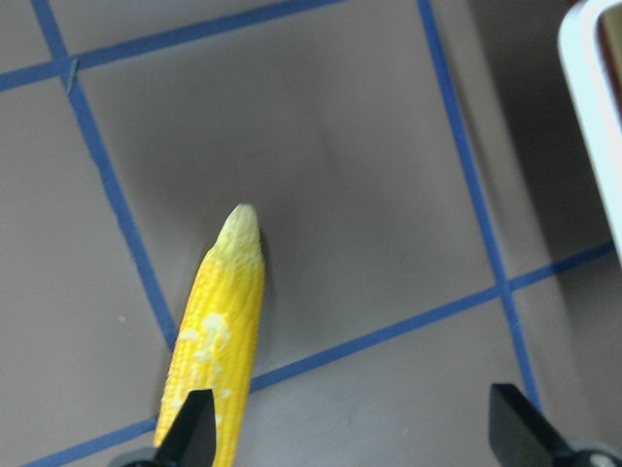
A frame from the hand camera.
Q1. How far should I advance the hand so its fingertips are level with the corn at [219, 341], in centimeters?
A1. Approximately 10.6 centimeters.

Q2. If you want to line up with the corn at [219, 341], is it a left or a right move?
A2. Left.

